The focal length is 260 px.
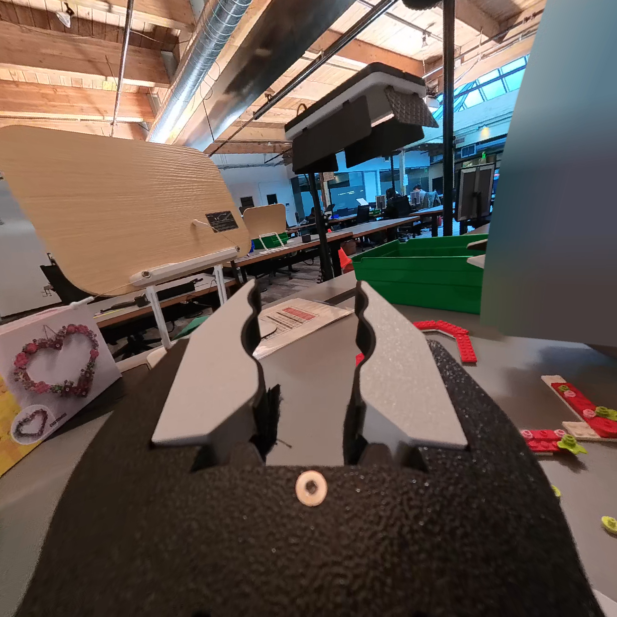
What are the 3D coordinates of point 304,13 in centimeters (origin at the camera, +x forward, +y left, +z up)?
(219.2, 3.7, 249.7)

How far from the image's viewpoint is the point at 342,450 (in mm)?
239

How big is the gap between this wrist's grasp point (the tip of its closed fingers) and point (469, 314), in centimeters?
40.5

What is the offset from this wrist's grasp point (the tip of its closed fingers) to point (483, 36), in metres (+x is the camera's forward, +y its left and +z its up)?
(4.099, -2.873, 4.447)

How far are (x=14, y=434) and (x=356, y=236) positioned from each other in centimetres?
244.8

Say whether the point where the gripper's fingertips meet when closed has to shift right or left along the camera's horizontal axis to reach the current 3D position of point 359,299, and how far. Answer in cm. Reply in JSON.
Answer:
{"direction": "right", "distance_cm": 2.4}

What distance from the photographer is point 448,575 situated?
0.131ft

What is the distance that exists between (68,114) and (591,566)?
630.9cm

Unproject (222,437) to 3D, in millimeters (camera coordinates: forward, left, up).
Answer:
(64, 21, -32)

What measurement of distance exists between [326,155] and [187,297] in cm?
131.3

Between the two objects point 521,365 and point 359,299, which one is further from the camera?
point 521,365

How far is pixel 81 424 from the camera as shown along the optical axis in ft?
1.13

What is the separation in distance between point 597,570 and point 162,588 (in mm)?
230

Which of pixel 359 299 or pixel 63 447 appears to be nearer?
pixel 359 299

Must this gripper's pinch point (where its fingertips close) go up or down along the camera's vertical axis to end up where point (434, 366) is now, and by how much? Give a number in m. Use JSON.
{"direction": "down", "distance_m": 0.033}

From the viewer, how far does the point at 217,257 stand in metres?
0.49

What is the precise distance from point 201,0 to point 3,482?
4272 millimetres

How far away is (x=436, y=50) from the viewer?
4.71m

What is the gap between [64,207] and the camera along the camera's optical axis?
340 mm

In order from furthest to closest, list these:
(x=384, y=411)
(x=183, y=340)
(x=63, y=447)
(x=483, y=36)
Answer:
(x=483, y=36), (x=63, y=447), (x=183, y=340), (x=384, y=411)

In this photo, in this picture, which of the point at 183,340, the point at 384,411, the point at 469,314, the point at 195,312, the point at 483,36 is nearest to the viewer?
the point at 384,411

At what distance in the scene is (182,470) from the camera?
5.6 cm

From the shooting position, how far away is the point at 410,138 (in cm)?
63.3

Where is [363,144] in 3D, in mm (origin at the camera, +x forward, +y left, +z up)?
(716, -153, 455)

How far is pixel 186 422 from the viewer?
0.213 feet

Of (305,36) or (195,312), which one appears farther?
(305,36)
